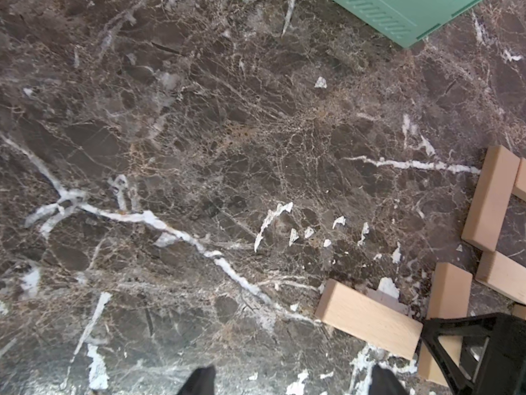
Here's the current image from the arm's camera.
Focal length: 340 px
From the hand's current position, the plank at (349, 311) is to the right.
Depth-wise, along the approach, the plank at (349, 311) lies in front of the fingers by 123 millimeters.
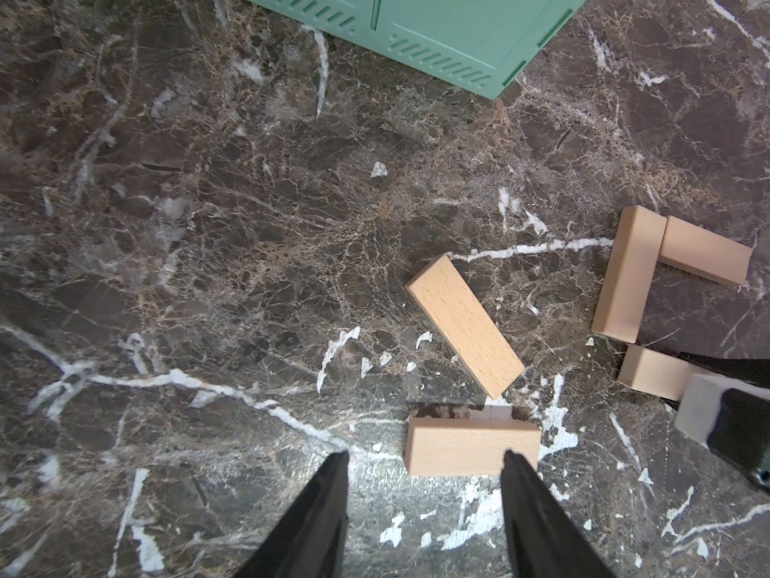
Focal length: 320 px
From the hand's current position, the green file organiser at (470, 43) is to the right.
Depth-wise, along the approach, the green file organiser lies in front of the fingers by 142 millimeters.
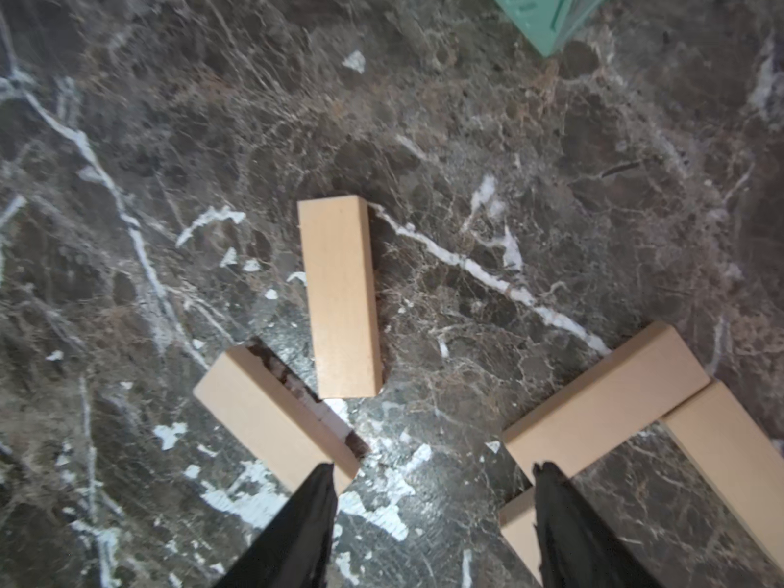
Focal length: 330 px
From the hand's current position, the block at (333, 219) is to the left.
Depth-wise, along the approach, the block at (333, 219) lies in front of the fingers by 88 millimeters.
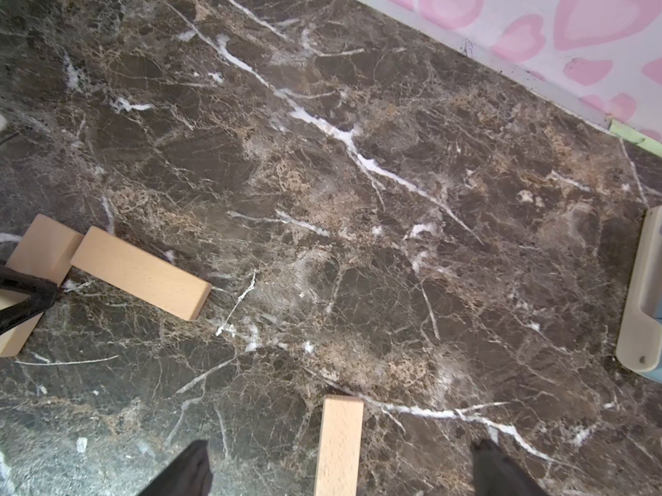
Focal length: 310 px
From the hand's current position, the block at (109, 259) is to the left.
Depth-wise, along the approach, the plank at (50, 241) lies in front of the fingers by 140 millimeters.
